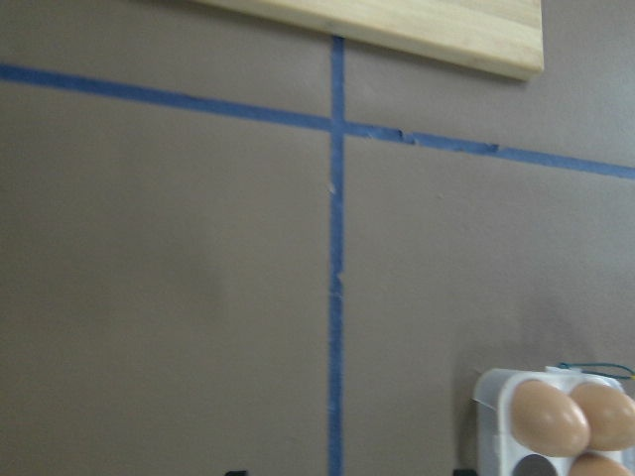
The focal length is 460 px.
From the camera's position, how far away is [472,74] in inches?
14.12

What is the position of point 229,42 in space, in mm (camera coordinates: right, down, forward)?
(-59, -133, 308)

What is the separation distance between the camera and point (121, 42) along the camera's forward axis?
0.951ft

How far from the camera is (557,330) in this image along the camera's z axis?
0.35 metres

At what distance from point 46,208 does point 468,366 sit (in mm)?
290

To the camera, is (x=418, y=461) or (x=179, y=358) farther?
(x=418, y=461)

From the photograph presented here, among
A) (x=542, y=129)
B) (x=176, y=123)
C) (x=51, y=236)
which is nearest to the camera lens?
(x=51, y=236)

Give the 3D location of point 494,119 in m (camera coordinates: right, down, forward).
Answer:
(0.137, -0.094, 0.359)

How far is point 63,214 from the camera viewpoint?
0.879 feet

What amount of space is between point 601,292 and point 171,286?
0.33m

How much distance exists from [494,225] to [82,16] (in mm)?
313

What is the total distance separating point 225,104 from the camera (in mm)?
302

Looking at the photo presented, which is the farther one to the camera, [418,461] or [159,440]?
[418,461]

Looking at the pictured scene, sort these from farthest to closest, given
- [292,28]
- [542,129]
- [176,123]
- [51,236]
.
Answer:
1. [542,129]
2. [292,28]
3. [176,123]
4. [51,236]

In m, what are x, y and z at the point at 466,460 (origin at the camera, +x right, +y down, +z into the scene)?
(0.102, 0.150, 0.315)

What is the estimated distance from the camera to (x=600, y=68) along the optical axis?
396 millimetres

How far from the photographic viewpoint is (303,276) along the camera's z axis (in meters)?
0.30

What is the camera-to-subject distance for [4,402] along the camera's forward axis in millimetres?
248

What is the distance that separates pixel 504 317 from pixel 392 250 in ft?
0.33

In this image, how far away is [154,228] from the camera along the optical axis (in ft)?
0.92

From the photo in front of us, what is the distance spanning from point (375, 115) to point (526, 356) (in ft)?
0.68

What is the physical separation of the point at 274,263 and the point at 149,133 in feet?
0.37
